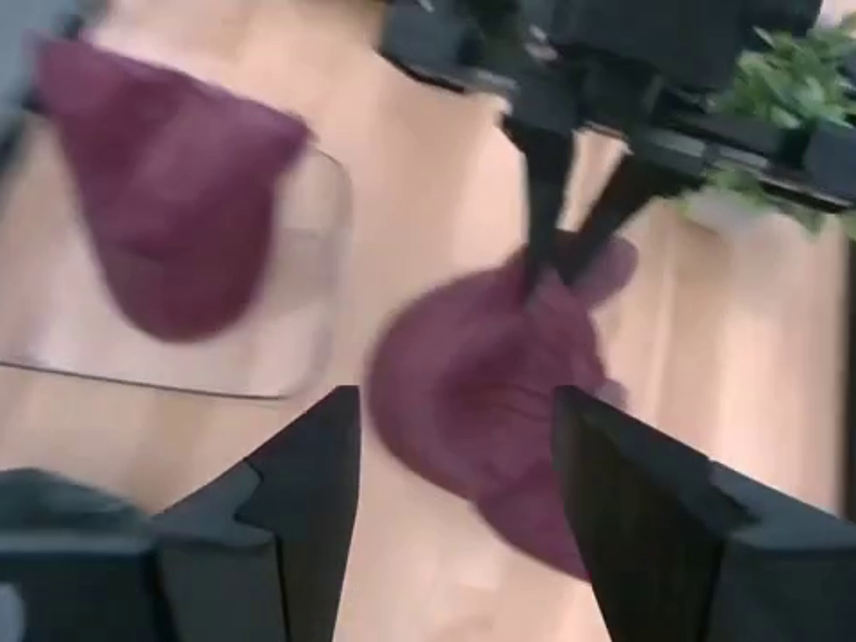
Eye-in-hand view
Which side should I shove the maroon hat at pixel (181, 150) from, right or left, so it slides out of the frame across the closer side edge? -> right
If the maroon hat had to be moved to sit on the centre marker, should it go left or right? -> right
